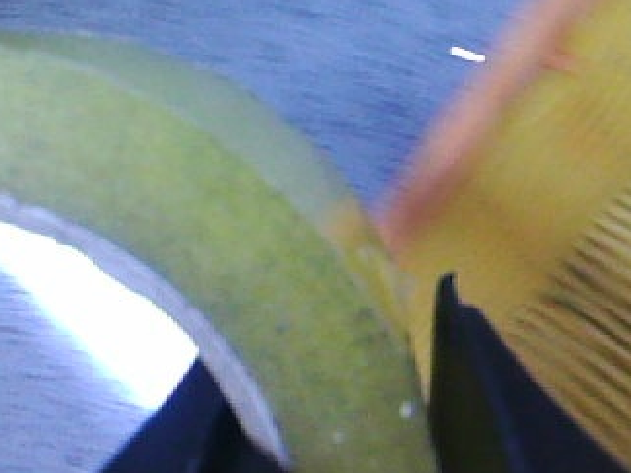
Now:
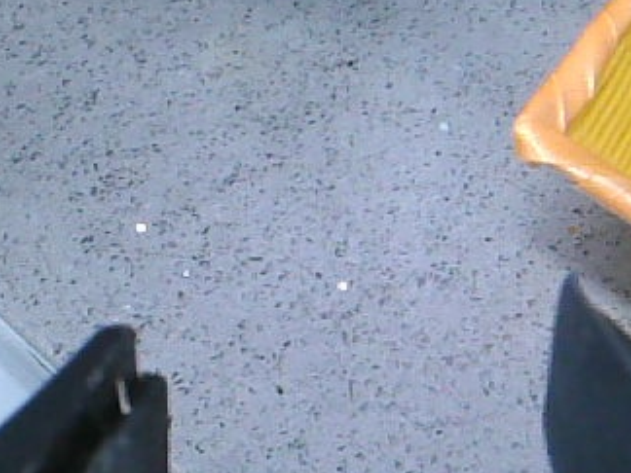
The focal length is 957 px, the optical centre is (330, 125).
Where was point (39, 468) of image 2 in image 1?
on the gripper
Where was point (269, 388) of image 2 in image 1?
out of view
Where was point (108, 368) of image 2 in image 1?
on the gripper
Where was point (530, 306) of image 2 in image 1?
out of view
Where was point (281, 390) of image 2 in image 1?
out of view
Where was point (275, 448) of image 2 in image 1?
out of view
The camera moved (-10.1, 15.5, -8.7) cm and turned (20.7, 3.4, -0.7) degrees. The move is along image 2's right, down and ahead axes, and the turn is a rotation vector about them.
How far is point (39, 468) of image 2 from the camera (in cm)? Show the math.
In image 1: it moves with the camera, so can't triangulate
Depth by eye: about 8.1 cm
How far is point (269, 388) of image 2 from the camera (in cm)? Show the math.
In image 1: out of view, so can't triangulate
Depth by eye: about 29.9 cm
